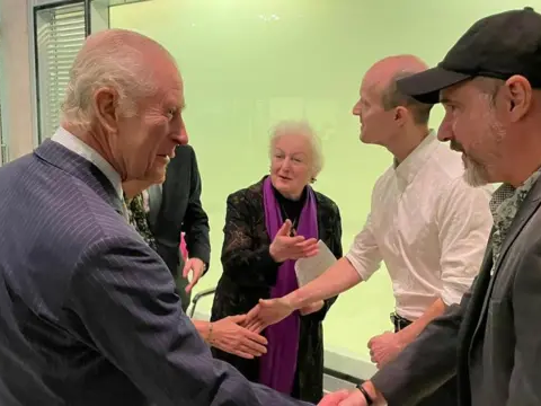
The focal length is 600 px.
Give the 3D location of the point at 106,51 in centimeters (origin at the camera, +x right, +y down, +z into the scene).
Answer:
(-30, -28, 110)

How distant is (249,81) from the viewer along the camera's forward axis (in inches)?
186

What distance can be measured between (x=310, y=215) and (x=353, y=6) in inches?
95.1

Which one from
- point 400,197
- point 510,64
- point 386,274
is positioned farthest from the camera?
point 386,274

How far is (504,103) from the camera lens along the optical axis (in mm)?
1030

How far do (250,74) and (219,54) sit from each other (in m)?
0.35

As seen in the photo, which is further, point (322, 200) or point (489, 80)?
point (322, 200)

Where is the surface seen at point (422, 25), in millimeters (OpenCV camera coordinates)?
(1044, -1222, 4075)

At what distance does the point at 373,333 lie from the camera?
14.3 ft

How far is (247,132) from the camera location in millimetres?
4773

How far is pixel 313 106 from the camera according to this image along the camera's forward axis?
14.5 ft

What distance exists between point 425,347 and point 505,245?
454 mm

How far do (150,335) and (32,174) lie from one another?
38 centimetres

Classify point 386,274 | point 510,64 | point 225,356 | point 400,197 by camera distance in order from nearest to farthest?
1. point 510,64
2. point 400,197
3. point 225,356
4. point 386,274

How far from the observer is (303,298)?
214 centimetres

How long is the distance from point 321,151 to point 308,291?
64 cm

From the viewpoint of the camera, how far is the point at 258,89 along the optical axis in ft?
15.3

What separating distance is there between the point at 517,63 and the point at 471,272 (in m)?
0.73

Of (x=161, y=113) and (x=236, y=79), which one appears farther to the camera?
(x=236, y=79)

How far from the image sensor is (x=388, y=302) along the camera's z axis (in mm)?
4367

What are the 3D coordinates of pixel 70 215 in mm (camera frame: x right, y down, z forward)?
(-325, 21, 984)

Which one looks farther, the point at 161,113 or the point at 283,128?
the point at 283,128

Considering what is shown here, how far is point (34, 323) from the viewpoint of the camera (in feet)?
3.33
